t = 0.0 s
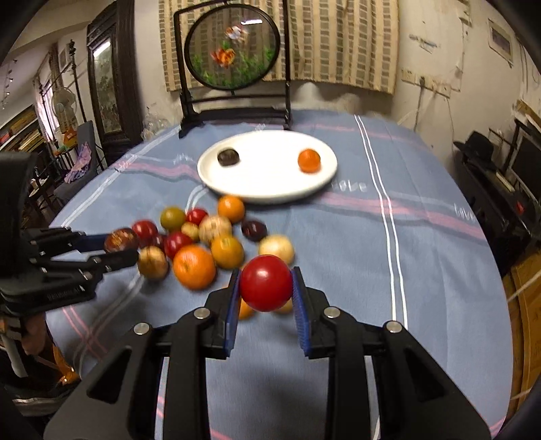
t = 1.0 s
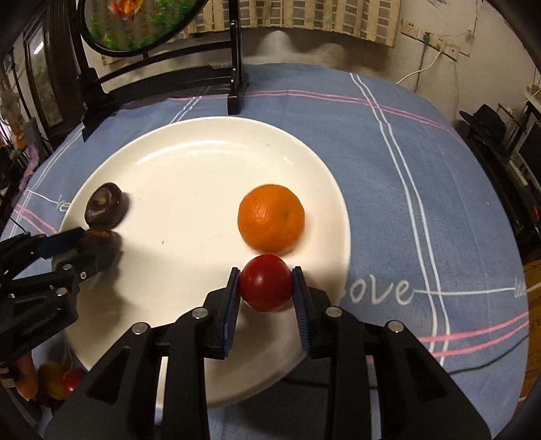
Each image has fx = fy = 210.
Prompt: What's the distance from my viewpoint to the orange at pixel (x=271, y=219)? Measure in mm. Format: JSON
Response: {"result_mm": 120}

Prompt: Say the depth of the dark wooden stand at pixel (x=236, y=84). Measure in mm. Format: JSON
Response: {"result_mm": 267}

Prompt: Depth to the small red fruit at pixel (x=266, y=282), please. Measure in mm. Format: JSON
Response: {"result_mm": 98}

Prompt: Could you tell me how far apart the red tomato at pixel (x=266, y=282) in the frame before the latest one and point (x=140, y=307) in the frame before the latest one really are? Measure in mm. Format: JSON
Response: {"result_mm": 190}

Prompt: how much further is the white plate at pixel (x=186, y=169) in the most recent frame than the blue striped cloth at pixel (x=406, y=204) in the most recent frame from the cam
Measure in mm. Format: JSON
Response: {"result_mm": 28}

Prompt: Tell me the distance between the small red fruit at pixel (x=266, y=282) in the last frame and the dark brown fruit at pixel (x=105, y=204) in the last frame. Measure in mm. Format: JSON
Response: {"result_mm": 161}

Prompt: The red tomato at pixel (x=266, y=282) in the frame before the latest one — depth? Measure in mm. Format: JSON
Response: {"result_mm": 102}

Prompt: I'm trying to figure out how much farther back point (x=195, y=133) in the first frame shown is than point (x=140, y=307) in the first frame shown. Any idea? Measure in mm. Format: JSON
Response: {"result_mm": 378}

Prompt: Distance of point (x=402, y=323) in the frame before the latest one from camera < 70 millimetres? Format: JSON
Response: {"result": false}

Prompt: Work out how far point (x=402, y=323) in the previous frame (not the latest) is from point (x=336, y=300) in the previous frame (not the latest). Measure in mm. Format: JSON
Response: {"result_mm": 80}

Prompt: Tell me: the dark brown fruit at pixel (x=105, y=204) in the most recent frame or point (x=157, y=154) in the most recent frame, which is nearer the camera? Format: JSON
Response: {"result": "dark brown fruit at pixel (x=105, y=204) in the most recent frame"}

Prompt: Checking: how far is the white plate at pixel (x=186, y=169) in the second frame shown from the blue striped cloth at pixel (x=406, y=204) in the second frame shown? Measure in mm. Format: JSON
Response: {"result_mm": 216}

